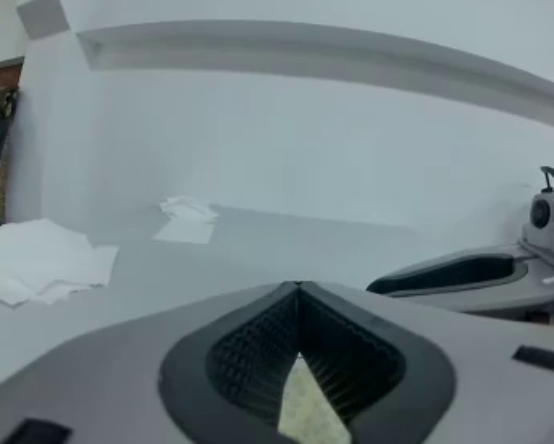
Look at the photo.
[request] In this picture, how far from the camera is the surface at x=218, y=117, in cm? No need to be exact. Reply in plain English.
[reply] Around 96 centimetres.
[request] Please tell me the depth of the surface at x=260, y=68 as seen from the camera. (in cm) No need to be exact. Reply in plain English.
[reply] About 89 centimetres.
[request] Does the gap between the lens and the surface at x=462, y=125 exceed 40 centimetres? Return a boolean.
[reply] True
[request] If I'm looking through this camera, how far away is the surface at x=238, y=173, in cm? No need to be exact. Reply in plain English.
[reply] Maybe 101 centimetres.
